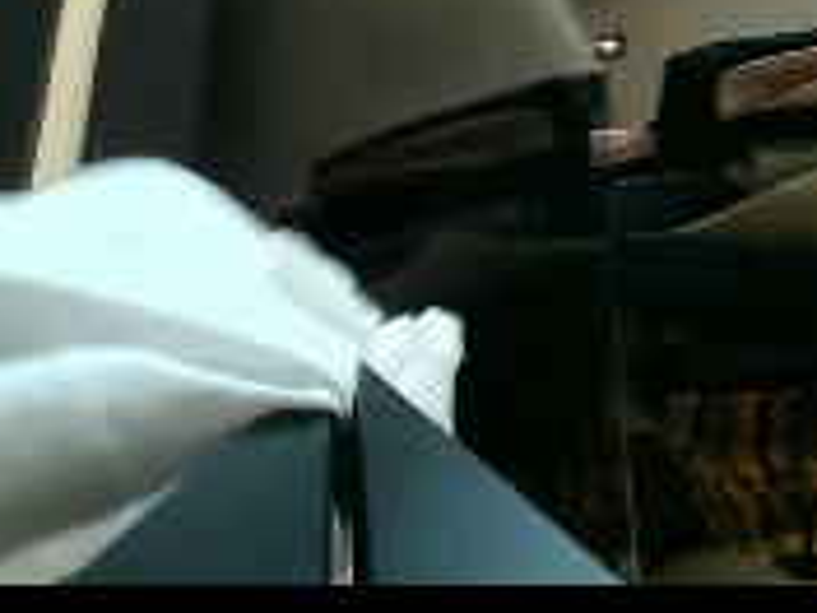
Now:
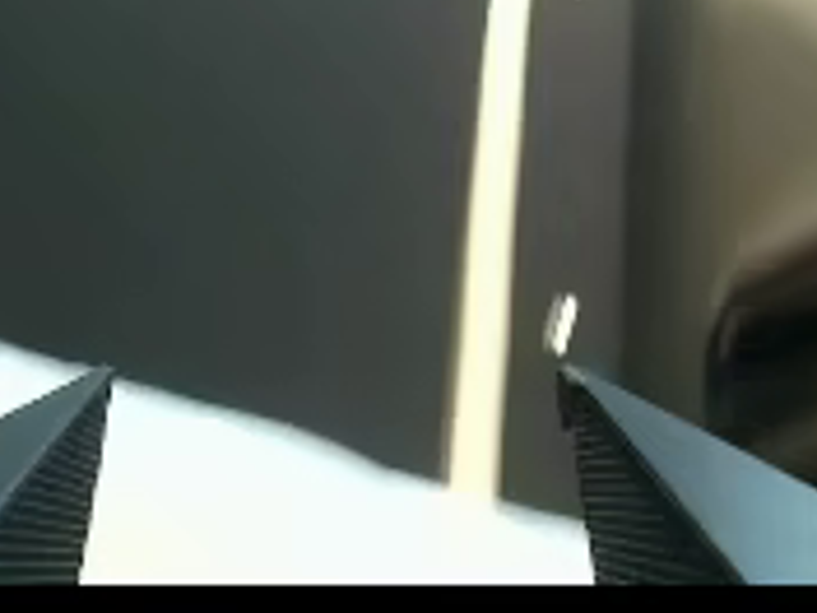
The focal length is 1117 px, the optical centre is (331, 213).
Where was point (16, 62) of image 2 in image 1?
out of view
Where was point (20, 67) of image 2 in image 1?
out of view
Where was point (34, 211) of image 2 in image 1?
out of view
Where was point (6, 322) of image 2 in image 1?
out of view
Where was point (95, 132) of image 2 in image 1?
out of view
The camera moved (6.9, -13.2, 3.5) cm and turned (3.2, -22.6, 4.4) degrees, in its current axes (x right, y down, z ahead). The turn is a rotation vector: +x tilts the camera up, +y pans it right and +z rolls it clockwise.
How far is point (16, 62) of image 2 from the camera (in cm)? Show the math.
Same point in image 1: out of view, so can't triangulate
Depth by eye ~ 40.8 cm
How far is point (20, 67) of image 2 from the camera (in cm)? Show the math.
Same point in image 1: out of view, so can't triangulate
Depth by eye ~ 40.9 cm
